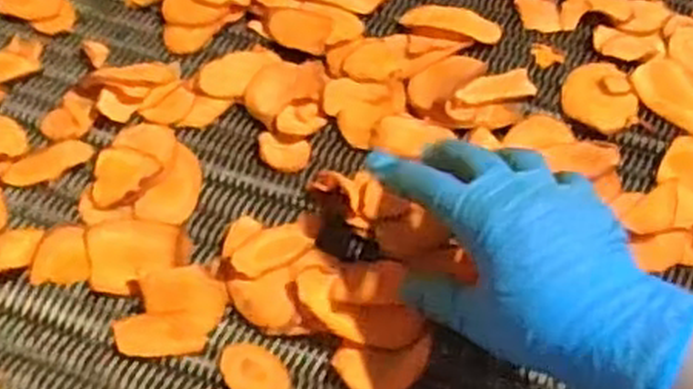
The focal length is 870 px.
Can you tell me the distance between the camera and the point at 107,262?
478mm

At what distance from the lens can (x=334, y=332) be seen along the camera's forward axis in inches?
17.57

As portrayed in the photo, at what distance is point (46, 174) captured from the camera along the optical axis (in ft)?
1.71

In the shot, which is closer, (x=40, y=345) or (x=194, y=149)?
(x=40, y=345)

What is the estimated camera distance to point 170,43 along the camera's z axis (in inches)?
23.02

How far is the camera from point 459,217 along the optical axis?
38.9 cm

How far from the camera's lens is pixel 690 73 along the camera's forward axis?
56.4 cm

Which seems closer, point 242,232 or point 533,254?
point 533,254

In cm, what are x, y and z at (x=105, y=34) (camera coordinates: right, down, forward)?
(-16.0, -10.6, 59.1)

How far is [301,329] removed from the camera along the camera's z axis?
0.45 metres

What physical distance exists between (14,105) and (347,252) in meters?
0.23

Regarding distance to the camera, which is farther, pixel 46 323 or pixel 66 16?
pixel 66 16

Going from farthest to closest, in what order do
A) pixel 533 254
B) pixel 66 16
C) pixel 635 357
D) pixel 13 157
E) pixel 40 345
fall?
pixel 66 16 > pixel 13 157 > pixel 40 345 > pixel 533 254 > pixel 635 357

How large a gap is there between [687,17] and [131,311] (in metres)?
0.42

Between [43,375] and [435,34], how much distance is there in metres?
0.32

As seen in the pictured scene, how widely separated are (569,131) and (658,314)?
224 mm

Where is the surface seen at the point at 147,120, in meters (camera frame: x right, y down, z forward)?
(-0.122, -0.045, 0.543)

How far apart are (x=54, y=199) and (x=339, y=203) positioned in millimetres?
166

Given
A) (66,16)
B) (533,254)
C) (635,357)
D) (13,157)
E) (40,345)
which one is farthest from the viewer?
(66,16)

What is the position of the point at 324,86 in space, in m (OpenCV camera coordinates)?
(-0.014, -0.067, 0.544)

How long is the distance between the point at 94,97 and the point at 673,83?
0.37 meters

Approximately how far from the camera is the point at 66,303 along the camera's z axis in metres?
0.47

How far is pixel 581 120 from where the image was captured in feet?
1.78
